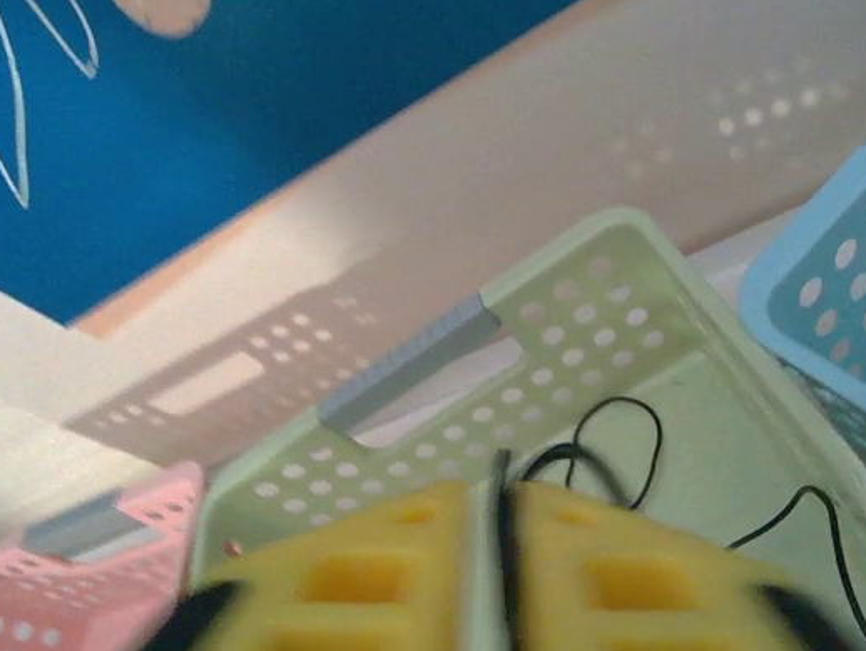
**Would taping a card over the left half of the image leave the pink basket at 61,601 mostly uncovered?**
No

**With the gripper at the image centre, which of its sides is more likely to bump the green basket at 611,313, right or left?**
Right

